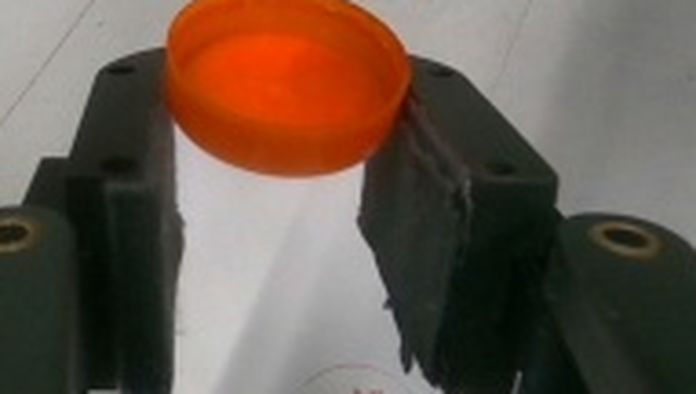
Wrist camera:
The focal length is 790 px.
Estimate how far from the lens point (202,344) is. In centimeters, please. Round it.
~14 cm.
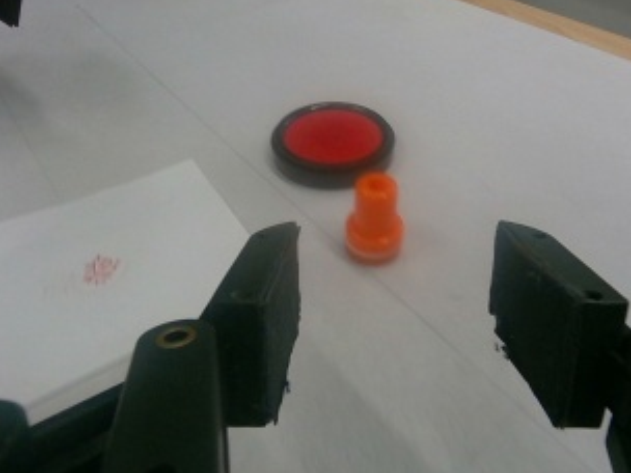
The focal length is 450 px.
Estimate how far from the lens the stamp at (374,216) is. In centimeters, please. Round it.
~18 cm.
